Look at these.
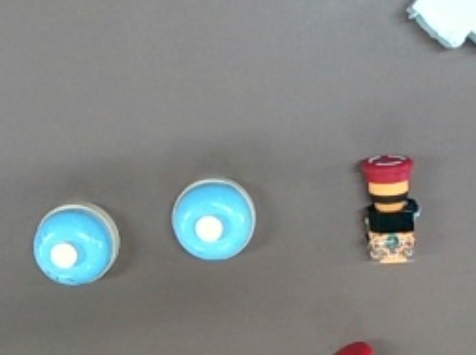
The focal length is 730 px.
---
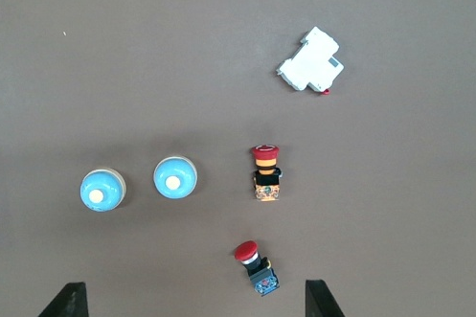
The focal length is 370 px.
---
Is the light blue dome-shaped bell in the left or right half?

left

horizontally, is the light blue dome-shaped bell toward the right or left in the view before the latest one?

left

